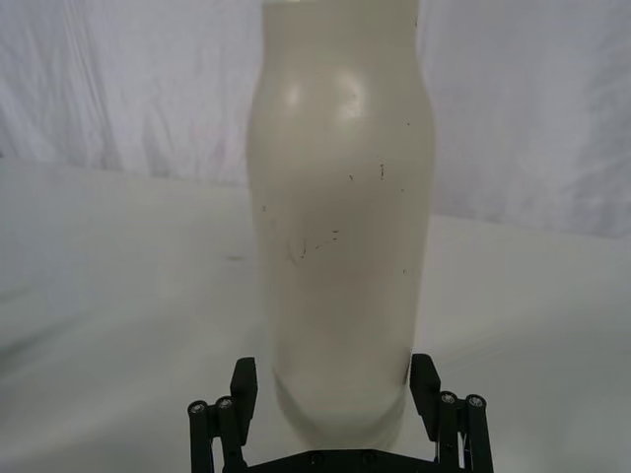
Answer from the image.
Question: Determine the distance from pixel (34,246) to pixel (542,323). Answer in cm. Answer in a sentence.
Answer: It's about 51.3 centimetres.

Question: Find the difference in distance from the camera, pixel (124,435) versus pixel (344,368). Answer in cm. Tell me briefly.
Answer: 5.9 centimetres, approximately.

Question: So how far is pixel (476,343) from pixel (124,435)? Answer in cm. Tell me briefly.
Answer: Around 23.2 centimetres, point to point.

